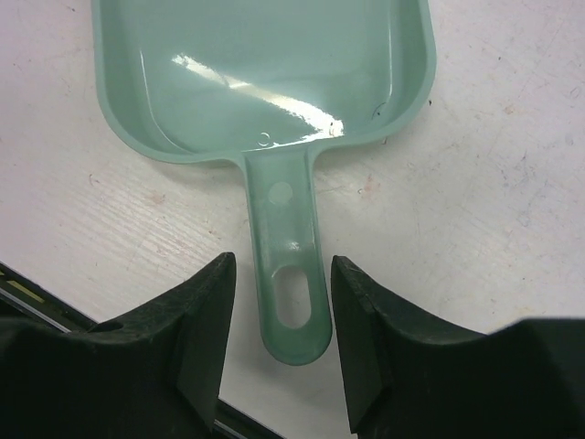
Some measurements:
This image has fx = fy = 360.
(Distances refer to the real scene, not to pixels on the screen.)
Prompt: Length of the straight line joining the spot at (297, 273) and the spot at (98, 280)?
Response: 0.097m

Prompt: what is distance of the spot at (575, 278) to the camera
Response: 0.171m

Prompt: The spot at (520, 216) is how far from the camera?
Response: 0.171m

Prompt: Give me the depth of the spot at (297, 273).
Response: 0.169m

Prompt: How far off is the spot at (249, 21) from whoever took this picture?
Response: 0.171m

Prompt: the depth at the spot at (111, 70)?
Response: 0.169m

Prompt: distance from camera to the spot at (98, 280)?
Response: 0.174m

